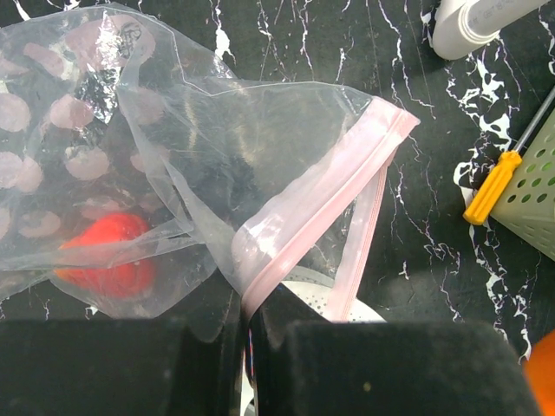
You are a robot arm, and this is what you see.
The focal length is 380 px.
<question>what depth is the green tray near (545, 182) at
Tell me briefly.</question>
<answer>That's 28.1 cm.</answer>
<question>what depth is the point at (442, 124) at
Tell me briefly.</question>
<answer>That's 33.0 cm.</answer>
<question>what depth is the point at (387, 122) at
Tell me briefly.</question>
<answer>That's 11.8 cm.</answer>
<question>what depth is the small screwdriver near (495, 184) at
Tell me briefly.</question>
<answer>That's 32.1 cm.</answer>
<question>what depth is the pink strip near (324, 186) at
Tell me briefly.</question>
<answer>That's 10.7 cm.</answer>
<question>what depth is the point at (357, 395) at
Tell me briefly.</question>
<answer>That's 3.0 cm.</answer>
